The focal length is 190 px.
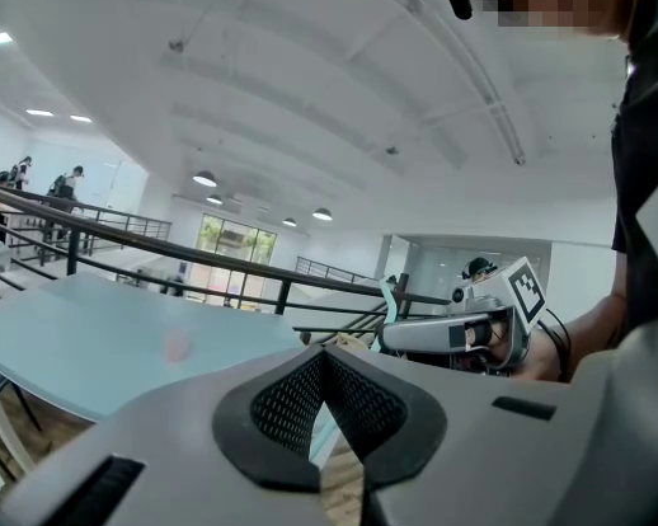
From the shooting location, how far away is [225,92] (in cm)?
262.0

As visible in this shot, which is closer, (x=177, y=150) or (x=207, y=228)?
(x=177, y=150)

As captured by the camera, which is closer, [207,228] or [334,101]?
[334,101]

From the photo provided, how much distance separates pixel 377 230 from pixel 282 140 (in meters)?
3.47

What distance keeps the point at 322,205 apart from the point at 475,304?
24.092 ft

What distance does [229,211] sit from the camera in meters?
6.74

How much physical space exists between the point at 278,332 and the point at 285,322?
16.2cm

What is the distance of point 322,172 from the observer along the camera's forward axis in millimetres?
5095

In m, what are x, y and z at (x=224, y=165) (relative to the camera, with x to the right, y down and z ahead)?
(-3.529, -3.251, 5.473)

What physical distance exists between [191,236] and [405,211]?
7.34 meters

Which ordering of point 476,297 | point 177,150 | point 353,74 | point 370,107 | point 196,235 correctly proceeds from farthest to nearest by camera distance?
point 196,235 > point 177,150 > point 370,107 > point 353,74 > point 476,297

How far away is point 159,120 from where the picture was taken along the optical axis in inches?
109.46

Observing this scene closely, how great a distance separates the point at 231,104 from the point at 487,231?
5641 mm

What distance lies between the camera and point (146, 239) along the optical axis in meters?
0.85

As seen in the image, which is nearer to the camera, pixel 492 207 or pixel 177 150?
pixel 492 207

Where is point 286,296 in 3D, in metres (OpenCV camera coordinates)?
(-0.308, 0.248, 1.370)

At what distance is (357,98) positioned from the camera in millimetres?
2554

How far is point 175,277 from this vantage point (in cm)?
720.7

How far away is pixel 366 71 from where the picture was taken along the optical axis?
1936 millimetres

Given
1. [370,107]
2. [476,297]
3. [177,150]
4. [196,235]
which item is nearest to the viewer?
[476,297]

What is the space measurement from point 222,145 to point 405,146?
4738 millimetres

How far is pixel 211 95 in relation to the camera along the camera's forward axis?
8.791ft

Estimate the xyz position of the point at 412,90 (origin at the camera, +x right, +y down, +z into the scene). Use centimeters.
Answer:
(125.8, -250.0, 208.0)
